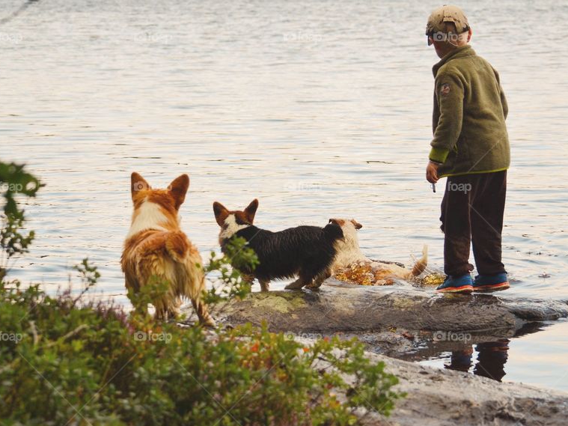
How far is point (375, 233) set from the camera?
23968mm

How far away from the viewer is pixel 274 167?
1271 inches

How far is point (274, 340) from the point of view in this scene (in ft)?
32.4

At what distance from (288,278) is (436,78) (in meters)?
2.10

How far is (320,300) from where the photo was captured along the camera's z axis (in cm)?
1565

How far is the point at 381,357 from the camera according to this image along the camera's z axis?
1222 centimetres

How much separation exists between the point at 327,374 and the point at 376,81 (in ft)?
164

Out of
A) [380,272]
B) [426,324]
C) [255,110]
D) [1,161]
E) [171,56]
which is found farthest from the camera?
[171,56]

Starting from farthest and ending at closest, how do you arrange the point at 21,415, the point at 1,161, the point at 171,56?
the point at 171,56
the point at 21,415
the point at 1,161

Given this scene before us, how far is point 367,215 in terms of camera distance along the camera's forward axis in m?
25.7

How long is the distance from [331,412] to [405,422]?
1.23 m

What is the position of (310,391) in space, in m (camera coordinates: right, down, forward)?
(0.15, 0.97, 10.17)

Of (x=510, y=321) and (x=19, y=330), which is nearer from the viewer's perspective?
(x=19, y=330)

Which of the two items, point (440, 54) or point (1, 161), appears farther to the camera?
point (440, 54)

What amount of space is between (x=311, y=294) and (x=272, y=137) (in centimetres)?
2328

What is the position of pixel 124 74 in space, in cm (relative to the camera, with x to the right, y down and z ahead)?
(-545, -473, 6411)

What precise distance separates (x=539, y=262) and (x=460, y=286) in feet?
17.5

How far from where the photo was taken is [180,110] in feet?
154

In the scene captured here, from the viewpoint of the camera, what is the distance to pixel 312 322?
1512 cm

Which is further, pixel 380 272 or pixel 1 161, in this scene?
pixel 380 272

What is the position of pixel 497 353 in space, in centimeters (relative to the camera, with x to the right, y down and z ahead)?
(167, 110, 1472)

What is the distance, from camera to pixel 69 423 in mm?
7491

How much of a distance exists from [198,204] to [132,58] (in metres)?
49.4
